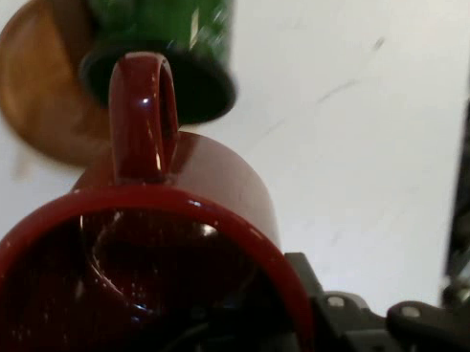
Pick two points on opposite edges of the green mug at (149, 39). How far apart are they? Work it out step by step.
True span: about 7.2 cm
Endpoints: (98, 39), (230, 39)
Apparent span = 230 - 98 = 132 px
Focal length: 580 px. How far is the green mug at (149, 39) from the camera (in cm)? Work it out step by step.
Distance from the camera = focal length * true span / apparent span = 580 * 7.2 / 132 = 31.6 cm
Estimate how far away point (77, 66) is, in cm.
37.0
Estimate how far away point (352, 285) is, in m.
0.396
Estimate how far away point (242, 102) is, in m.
0.428
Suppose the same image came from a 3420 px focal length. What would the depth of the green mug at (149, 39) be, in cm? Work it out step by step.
Distance from the camera = focal length * true span / apparent span = 3420 * 7.2 / 132 = 186.5 cm
